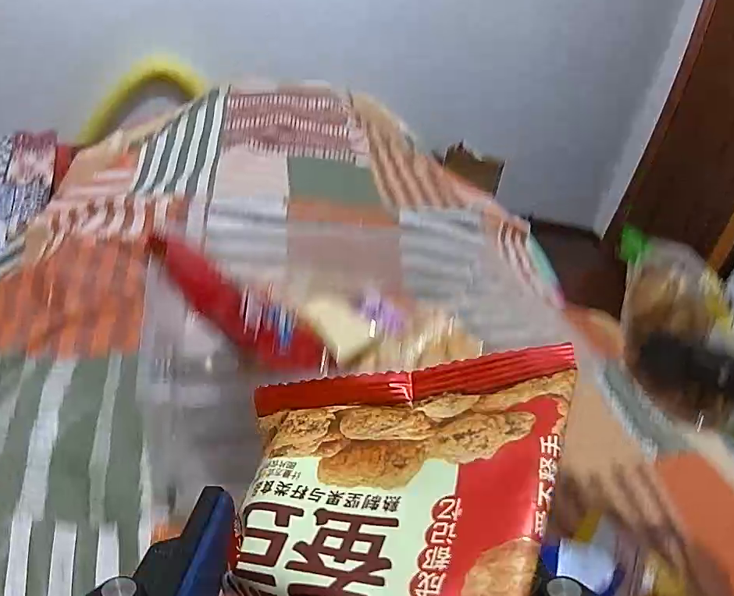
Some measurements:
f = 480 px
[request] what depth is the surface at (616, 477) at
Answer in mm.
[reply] 282 millimeters
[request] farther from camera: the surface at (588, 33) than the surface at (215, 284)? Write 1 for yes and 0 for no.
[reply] 1
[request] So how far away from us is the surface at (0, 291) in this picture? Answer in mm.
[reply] 320 millimeters
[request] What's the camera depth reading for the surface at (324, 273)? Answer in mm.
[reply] 436 millimeters
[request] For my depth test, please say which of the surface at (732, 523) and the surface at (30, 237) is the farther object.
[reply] The surface at (30, 237)
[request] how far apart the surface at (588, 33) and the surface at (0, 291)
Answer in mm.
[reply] 2147 millimeters
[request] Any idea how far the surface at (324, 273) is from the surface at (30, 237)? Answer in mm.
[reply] 335 millimeters
